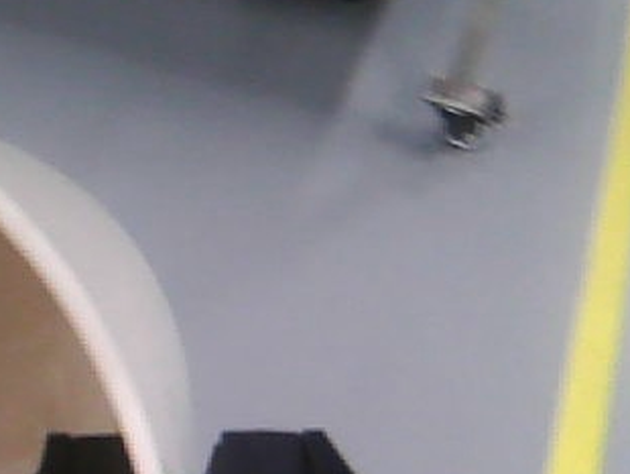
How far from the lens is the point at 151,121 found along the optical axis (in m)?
1.490

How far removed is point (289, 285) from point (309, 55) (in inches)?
18.81

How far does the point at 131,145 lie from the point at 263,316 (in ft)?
1.155

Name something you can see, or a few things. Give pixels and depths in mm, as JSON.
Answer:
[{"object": "grey floor", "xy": [246, 141], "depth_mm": 1487}]

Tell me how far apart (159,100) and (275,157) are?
208mm

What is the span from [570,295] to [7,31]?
95.3 cm

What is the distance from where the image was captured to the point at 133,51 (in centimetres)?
158.5

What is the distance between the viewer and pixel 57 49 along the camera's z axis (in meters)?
1.569

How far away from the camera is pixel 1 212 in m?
0.112

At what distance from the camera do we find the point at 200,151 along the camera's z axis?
57.46 inches

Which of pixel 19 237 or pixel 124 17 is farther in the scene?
pixel 124 17

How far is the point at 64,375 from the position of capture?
186 mm

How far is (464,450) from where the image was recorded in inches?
47.50

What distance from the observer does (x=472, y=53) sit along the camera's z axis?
1404 mm

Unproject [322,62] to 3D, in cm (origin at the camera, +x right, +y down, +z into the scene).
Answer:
(1.1, -28.5, 163.5)

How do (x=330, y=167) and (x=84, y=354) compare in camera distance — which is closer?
(x=84, y=354)

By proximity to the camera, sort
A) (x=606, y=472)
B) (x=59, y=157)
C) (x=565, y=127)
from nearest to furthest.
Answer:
(x=606, y=472), (x=59, y=157), (x=565, y=127)

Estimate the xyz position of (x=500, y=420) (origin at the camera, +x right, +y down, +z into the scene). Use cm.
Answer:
(21.9, 21.9, 123.9)
